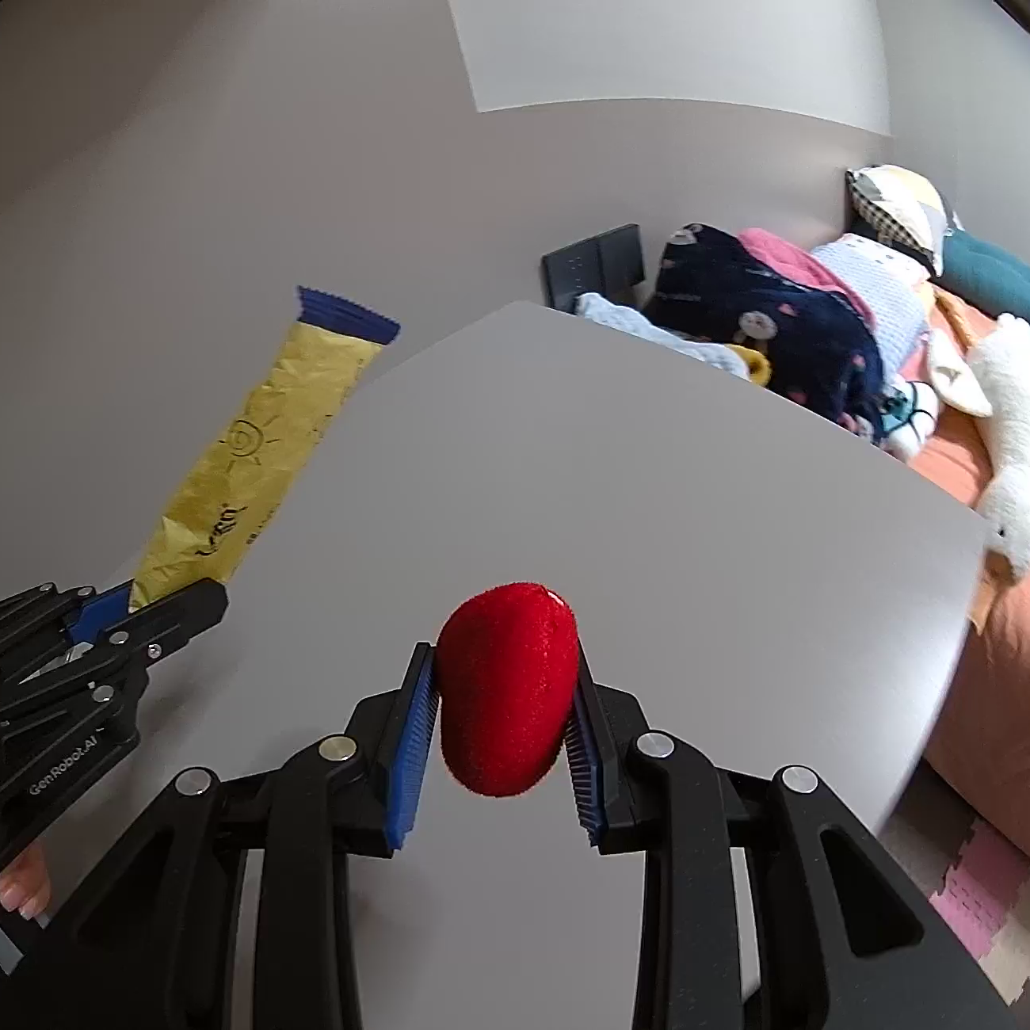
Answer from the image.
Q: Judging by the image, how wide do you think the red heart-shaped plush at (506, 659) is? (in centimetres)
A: Roughly 2.8 centimetres.
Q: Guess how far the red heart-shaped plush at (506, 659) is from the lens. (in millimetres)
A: Roughly 91 millimetres.
